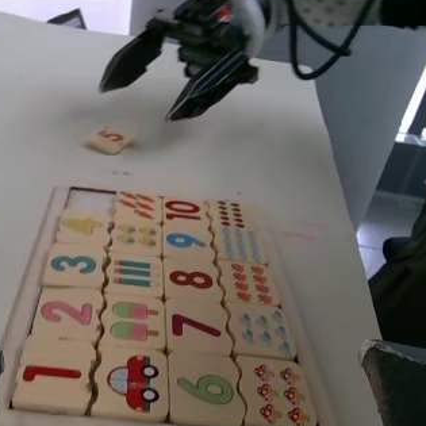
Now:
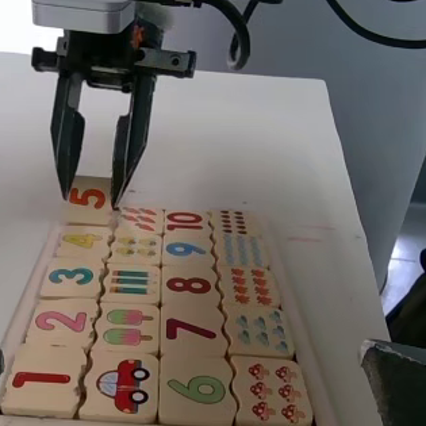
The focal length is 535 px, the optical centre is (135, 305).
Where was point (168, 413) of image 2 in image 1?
[179, 412]
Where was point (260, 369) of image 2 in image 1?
[265, 370]
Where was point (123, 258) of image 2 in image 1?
[124, 247]
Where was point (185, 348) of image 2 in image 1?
[192, 345]
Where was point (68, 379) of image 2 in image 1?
[78, 374]
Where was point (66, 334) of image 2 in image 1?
[73, 326]
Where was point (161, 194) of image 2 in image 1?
[158, 179]
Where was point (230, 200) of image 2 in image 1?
[225, 190]
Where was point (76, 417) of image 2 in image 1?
[88, 414]
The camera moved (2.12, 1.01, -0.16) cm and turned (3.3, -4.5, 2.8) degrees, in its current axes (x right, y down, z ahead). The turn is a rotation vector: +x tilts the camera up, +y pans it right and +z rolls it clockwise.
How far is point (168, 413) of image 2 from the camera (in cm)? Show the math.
In image 1: (179, 412)
Lens distortion: small
Without the rotation = (179, 412) rotated by (-3.3, 4.5, -2.8) degrees = (229, 442)
Shift in x = 229 − 168 = 61 px
Pixels from centre = 229 − 135 = 94 px
Depth = (focal length × move right − pixels from centre × move ahead) / shift = (535 × 2.12 − 94 × (-0.16)) / 61 = (1134.2 − (-15.04)) / 61 = 1149.24 / 61 = 18.8 cm
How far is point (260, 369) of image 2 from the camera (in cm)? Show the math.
In image 1: (265, 370)
Lens distortion: small
Without the rotation = (265, 370) rotated by (-3.3, 4.5, -2.8) degrees = (316, 396)
Shift in x = 316 − 260 = 56 px
Pixels from centre = 316 − 135 = 181 px
Depth = (focal length × move right − pixels from centre × move ahead) / shift = (535 × 2.12 − 181 × (-0.16)) / 56 = (1134.2 − (-28.96)) / 56 = 1163.16 / 56 = 20.8 cm
